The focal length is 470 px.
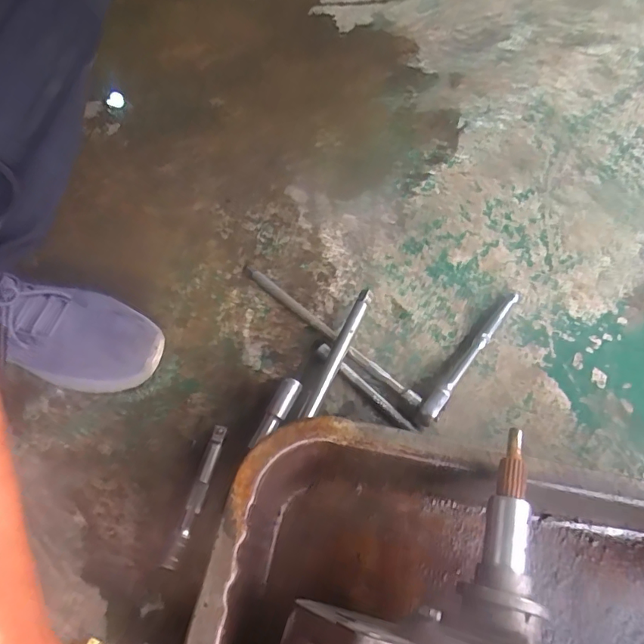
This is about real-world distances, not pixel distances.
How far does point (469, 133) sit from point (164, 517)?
63.7 cm

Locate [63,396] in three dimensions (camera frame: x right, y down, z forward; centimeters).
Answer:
(-26.4, 7.6, 48.2)

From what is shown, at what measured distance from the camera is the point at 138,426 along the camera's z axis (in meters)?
0.468

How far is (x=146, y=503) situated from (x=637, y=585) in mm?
431

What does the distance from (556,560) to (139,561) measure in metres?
0.359

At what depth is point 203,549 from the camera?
0.419 metres

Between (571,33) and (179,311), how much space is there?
0.833 meters

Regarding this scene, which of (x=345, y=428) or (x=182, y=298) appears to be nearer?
(x=345, y=428)

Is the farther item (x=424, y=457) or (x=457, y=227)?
(x=457, y=227)

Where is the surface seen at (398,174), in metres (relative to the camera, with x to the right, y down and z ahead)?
(0.105, -0.203, 0.648)

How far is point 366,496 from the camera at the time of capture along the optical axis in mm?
430

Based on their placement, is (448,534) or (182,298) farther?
(182,298)

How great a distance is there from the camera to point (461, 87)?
725mm

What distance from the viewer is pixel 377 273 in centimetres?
56.5

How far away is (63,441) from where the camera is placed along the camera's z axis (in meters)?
0.461

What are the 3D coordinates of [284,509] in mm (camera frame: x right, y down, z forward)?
(-34, 169, 425)

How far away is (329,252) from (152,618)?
0.407 m

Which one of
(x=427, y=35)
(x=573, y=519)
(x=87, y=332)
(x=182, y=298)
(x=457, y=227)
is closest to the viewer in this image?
(x=573, y=519)

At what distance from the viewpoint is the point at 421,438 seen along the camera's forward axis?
36.1 cm

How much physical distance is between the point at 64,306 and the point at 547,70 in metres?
0.785

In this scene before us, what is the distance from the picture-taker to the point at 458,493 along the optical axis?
41.3 centimetres

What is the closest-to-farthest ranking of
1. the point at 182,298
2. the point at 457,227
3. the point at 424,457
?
the point at 424,457, the point at 182,298, the point at 457,227

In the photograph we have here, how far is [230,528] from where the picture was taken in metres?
0.329
